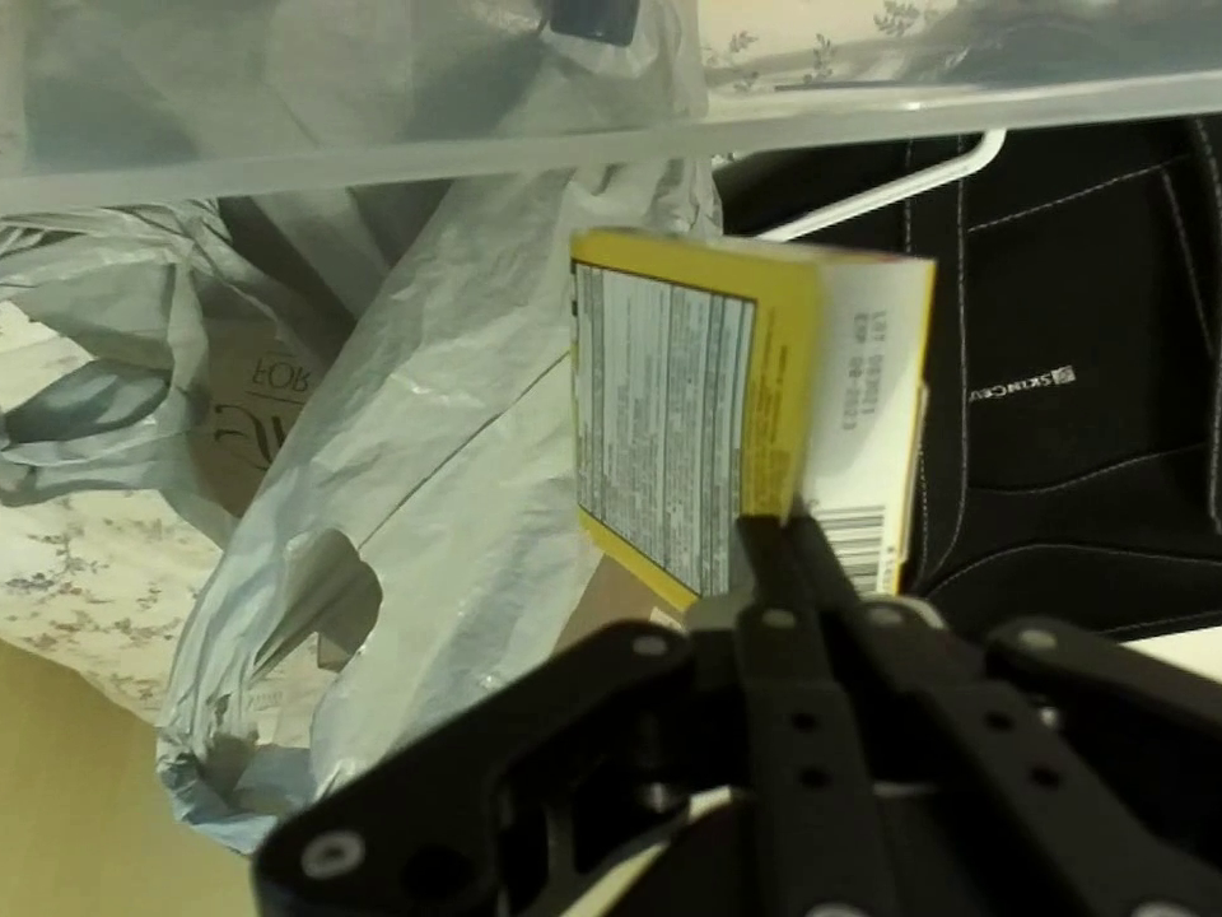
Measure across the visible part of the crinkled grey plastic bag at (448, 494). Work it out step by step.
Actual size ≈ 12.0 cm
Edge pixels: (305, 413), (589, 574)
Size in pixels = √((589 - 305)² + (574 - 413)²) = 326 px
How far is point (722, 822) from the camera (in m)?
0.092
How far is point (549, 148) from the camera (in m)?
0.185
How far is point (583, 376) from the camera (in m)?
0.220
